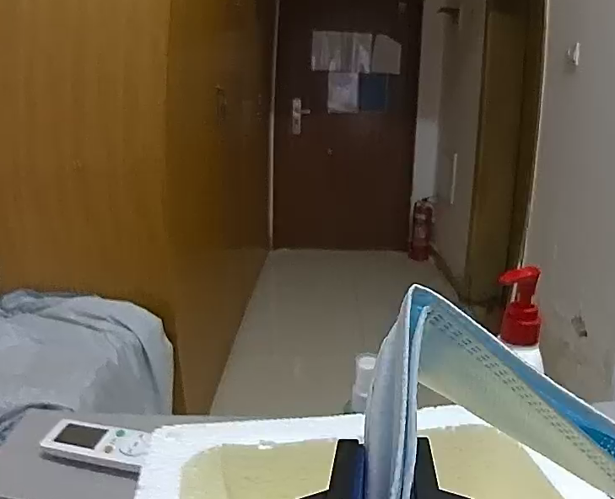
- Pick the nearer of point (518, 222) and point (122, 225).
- point (122, 225)
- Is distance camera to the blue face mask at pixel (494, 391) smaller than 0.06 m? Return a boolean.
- false
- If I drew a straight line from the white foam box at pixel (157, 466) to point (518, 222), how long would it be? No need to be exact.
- approx. 2.3 m
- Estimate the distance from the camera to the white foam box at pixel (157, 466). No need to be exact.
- approx. 0.2 m
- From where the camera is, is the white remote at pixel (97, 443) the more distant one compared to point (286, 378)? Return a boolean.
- false
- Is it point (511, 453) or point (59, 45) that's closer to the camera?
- point (511, 453)
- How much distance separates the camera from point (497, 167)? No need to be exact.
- approx. 2.6 m
